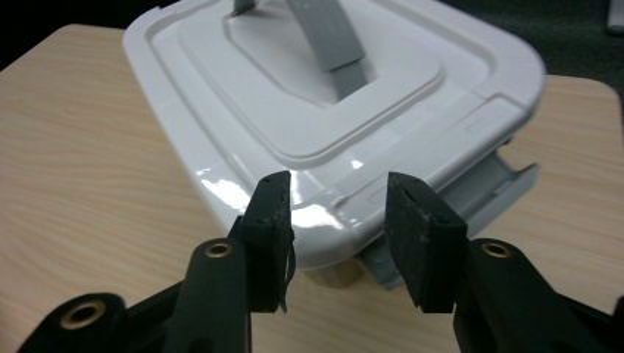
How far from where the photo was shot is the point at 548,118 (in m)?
0.29

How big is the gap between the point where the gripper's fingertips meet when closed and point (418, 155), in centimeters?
3.8

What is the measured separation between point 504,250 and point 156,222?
0.29m

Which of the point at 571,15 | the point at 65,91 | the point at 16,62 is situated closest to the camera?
the point at 65,91

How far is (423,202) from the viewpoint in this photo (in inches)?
3.08

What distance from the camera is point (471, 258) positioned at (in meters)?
0.07

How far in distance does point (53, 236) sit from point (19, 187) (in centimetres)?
9.7

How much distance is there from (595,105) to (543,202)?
12.6 cm

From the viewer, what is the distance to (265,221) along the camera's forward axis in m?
0.07

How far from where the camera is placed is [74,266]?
28.1 cm

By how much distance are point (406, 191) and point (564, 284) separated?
0.21 meters

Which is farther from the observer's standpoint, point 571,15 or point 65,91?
point 571,15

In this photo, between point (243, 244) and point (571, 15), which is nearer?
point (243, 244)

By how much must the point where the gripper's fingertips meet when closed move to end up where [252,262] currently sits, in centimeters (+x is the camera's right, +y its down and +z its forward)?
(-2.2, 1.3, -4.0)

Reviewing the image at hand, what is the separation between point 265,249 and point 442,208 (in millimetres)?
42

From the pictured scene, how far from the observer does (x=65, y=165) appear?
357 mm

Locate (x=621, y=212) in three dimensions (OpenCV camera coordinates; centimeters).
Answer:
(22.8, 2.7, 23.4)

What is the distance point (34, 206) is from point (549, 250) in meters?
0.47

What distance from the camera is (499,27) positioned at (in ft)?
4.49

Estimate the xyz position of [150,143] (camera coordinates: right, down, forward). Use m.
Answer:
(-0.179, -0.037, 0.355)

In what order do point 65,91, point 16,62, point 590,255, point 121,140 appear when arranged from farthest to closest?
point 16,62
point 65,91
point 121,140
point 590,255

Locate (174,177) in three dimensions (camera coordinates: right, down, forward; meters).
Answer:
(-0.138, 0.001, 0.322)

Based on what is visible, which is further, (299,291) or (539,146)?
(539,146)

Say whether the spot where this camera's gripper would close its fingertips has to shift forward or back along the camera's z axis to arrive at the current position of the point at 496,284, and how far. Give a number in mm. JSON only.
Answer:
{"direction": "back", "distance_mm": 55}

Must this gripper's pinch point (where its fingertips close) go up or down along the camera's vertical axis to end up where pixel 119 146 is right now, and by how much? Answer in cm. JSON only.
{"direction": "up", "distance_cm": 4.0}

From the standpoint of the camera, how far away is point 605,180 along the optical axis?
0.819 ft

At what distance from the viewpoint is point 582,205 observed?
0.24 metres
